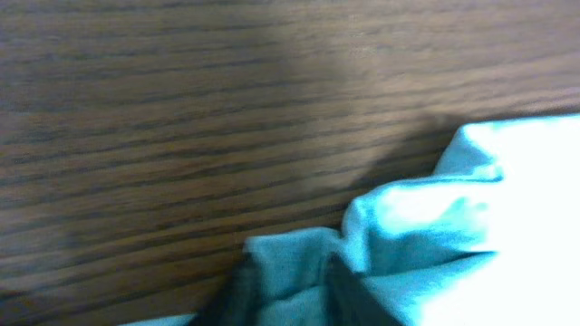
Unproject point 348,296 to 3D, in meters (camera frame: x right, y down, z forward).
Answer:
(0.013, 0.030, 0.066)

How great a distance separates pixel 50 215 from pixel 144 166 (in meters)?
0.028

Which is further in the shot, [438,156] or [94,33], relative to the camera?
[438,156]

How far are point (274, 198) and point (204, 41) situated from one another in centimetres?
5.5

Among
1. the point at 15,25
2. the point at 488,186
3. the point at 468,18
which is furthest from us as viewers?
the point at 468,18

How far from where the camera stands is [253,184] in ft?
0.321

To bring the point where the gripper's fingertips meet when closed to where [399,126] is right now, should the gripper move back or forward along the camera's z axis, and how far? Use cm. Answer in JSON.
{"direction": "forward", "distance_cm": 1.9}

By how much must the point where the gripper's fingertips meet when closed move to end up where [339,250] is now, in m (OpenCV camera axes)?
(0.016, -0.006, 0.000)

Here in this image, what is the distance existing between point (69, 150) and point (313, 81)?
7.7 cm

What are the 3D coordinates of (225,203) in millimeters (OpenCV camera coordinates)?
(-22, 13, 95)

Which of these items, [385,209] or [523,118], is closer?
[385,209]

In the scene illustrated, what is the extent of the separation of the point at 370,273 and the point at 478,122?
8.2 cm

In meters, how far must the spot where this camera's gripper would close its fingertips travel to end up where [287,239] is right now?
0.009

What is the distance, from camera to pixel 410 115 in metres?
0.116

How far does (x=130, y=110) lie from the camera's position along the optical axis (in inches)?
3.39

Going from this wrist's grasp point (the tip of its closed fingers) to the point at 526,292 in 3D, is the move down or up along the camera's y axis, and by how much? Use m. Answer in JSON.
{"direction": "down", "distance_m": 0.020}

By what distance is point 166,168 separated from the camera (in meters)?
0.090

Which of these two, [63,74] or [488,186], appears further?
[488,186]

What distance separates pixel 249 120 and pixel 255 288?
2.06 inches

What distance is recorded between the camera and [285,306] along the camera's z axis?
0.288 feet

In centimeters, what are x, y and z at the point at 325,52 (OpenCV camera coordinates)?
(1.2, -3.9, 10.4)

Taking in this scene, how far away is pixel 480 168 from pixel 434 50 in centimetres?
5.1

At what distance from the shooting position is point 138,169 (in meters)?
0.087

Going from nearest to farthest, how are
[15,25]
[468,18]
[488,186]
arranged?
[15,25]
[488,186]
[468,18]

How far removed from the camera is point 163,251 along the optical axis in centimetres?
9.0

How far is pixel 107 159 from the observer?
0.085 meters

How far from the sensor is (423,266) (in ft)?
0.328
